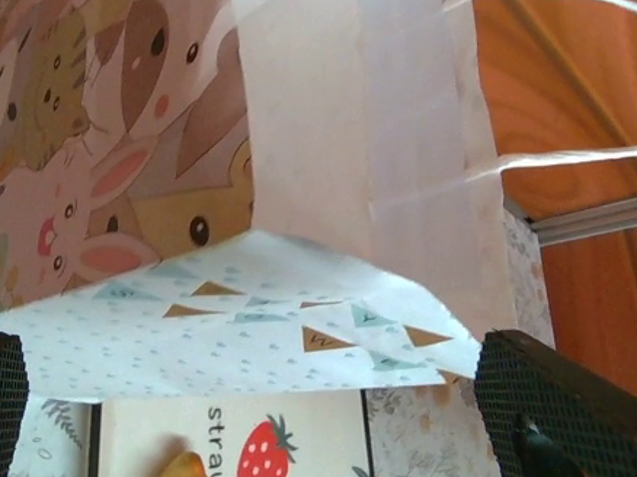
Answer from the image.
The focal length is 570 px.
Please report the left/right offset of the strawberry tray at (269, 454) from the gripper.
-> 17mm right
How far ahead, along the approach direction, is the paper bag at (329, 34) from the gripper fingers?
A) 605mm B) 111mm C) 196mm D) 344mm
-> C
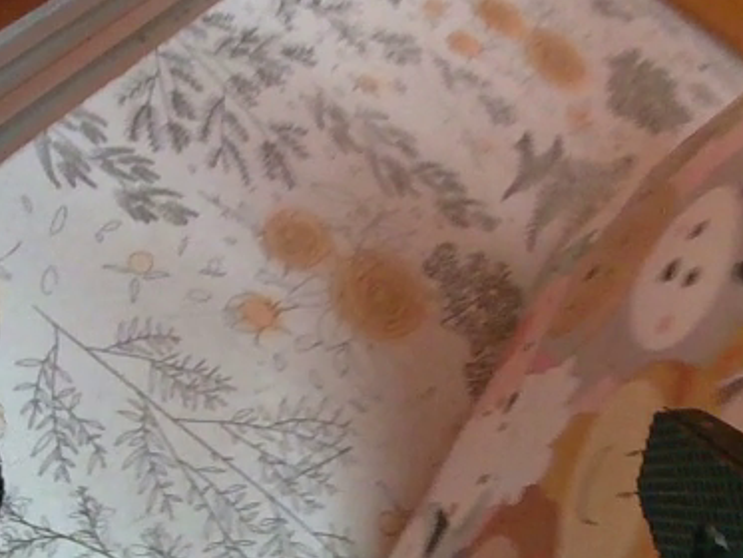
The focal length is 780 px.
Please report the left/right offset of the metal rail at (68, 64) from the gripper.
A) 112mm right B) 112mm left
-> B
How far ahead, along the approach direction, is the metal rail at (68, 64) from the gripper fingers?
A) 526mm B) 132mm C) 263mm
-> C
